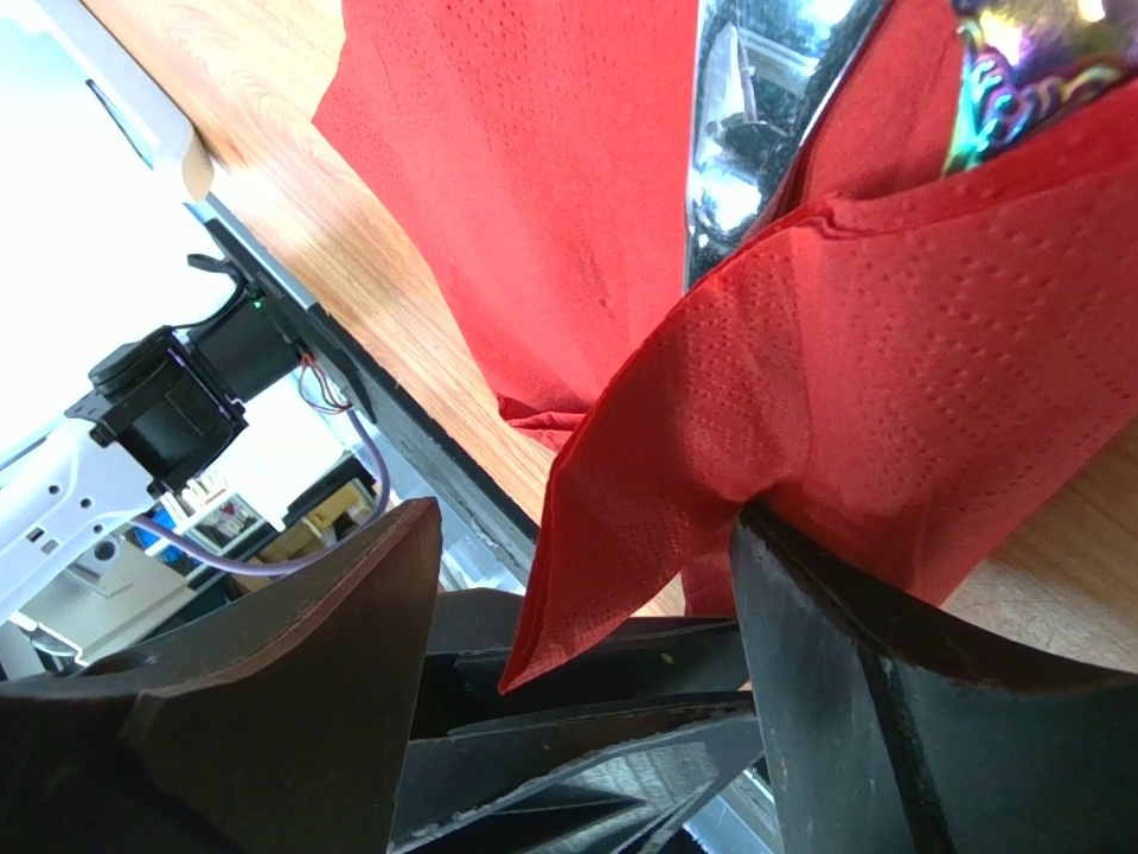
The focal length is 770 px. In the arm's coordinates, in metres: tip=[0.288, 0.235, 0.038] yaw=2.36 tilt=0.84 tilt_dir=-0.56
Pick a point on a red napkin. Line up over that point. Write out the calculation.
Red napkin: pixel (909, 356)
Spot straight below the gripper: (676, 435)
Offset right in the image ~ 0.034 m
Offset up in the image ~ 0.073 m
Image right, in the arm's axes = (cos(yaw), sin(yaw)) = (cos(2.36), sin(2.36)) = (-0.710, 0.704)
Image up, in the arm's axes = (-sin(yaw), cos(yaw)) = (-0.704, -0.710)
Move = offset right * image right + offset up * image up = 0.034 * (-0.710, 0.704) + 0.073 * (-0.704, -0.710) = (-0.076, -0.028) m
New position = tip + move = (0.288, 0.235) + (-0.076, -0.028) = (0.212, 0.207) m
Distance to move = sqrt((-0.076)**2 + (-0.028)**2) = 0.081 m
Lined up before moving (within 0.02 m)? 0.081 >= 0.02, so no
